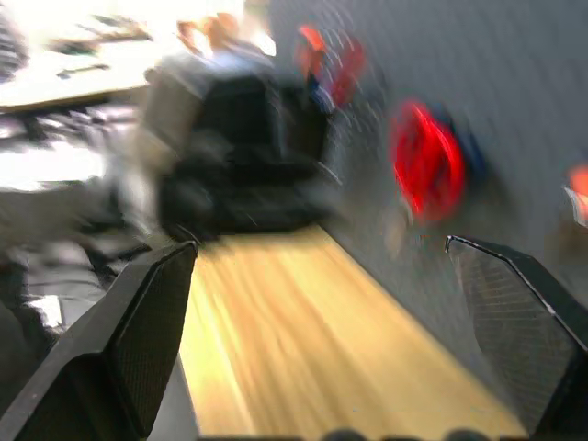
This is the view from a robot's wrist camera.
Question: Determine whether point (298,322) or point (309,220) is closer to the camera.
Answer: Point (309,220)

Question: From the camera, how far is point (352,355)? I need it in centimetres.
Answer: 41.4 centimetres

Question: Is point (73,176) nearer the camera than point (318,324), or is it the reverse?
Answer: Point (73,176)

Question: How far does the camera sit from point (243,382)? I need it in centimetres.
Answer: 39.9 centimetres

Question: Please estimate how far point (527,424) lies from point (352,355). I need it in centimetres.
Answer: 36.1 centimetres

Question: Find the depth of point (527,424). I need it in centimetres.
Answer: 7.2 centimetres

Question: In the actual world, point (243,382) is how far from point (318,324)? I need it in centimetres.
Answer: 11.5 centimetres

